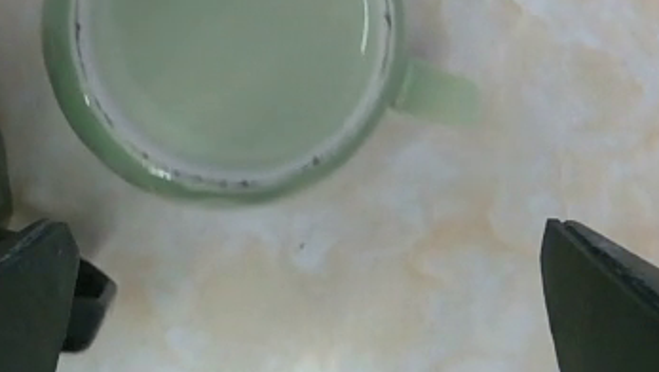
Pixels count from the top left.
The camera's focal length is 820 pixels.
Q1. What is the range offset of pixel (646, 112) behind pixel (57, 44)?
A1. About 13.3 centimeters.

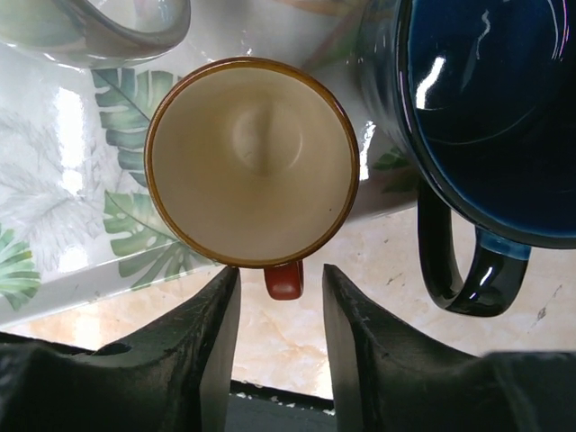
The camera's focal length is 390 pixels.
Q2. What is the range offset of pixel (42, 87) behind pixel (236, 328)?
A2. About 3.9 centimeters.

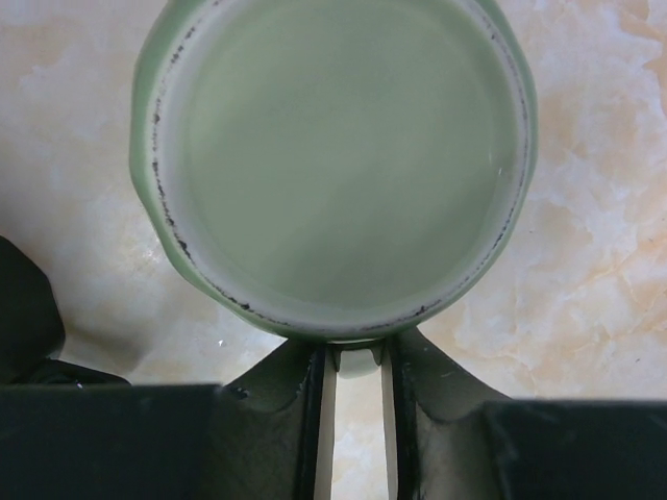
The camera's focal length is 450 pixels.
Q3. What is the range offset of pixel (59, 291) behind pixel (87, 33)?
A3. About 2.7 centimeters.

